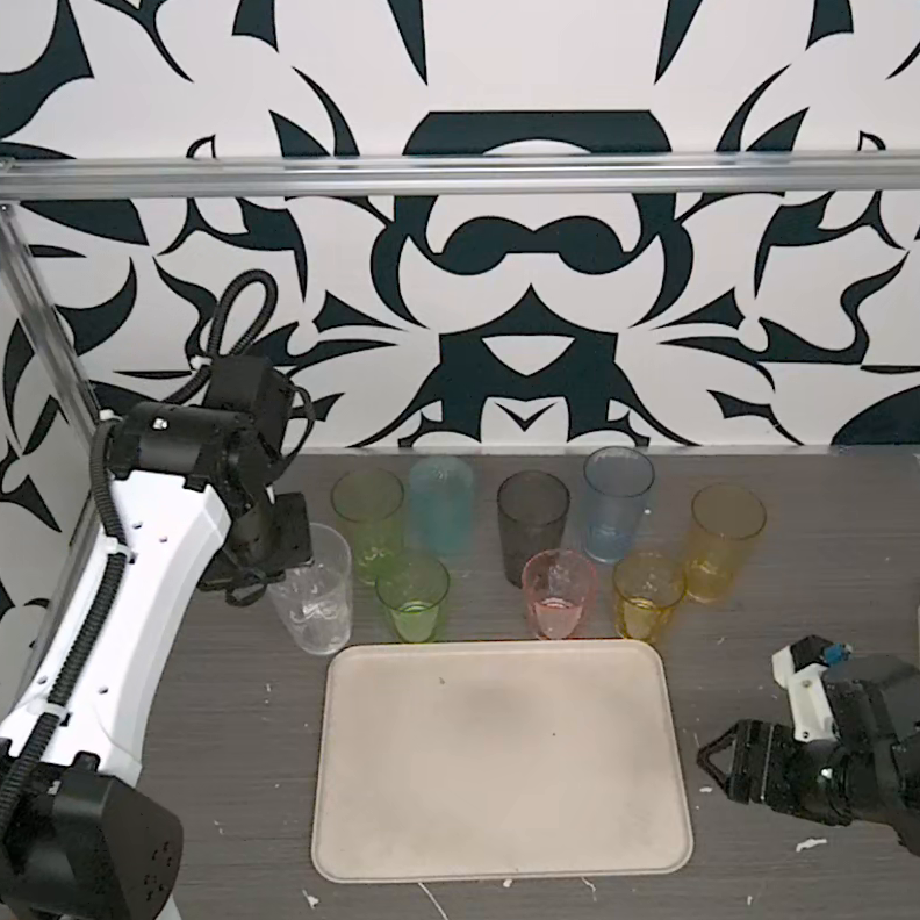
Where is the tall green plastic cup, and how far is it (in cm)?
(369, 503), 100.1 cm
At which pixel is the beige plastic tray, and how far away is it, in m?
(497, 759), 0.941 m
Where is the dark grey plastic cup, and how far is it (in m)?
(532, 505), 1.015 m
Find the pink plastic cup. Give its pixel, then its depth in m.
(560, 589), 1.063 m
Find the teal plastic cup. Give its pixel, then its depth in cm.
(440, 487), 110.5 cm
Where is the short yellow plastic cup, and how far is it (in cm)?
(647, 586), 104.6 cm
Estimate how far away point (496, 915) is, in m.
0.849
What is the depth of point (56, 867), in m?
0.474
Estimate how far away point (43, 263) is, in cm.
105.5
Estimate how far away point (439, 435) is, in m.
1.267
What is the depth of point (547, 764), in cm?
94.4
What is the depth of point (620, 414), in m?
1.247
